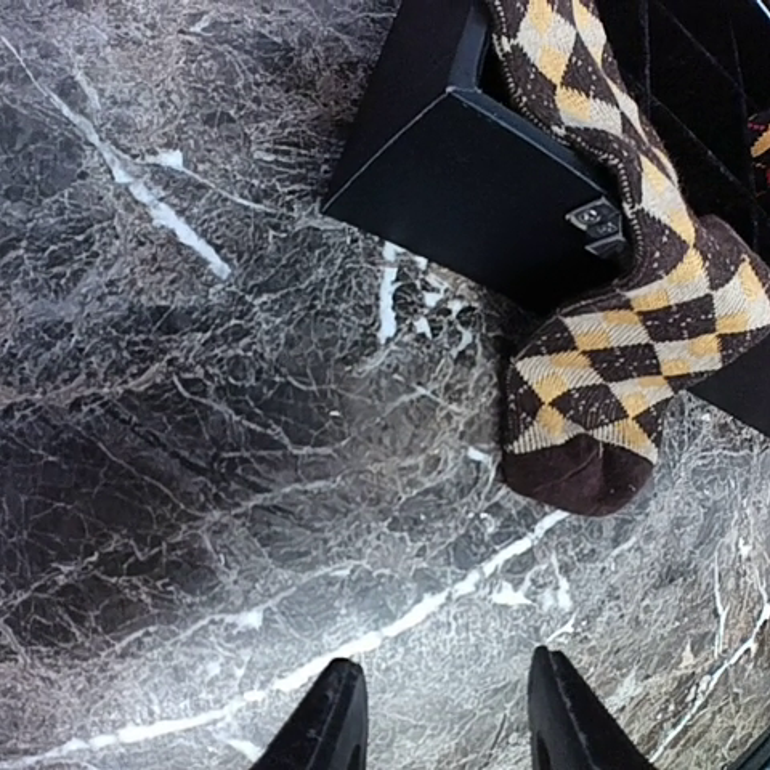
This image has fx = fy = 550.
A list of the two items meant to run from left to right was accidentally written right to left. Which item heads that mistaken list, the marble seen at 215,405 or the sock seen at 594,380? the sock
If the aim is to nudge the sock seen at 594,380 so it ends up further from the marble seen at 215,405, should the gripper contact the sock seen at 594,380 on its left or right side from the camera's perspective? left
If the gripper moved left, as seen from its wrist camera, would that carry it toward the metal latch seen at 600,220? no
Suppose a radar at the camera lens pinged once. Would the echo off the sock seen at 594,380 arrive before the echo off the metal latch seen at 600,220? no
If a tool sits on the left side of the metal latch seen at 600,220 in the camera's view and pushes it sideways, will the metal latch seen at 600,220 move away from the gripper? yes
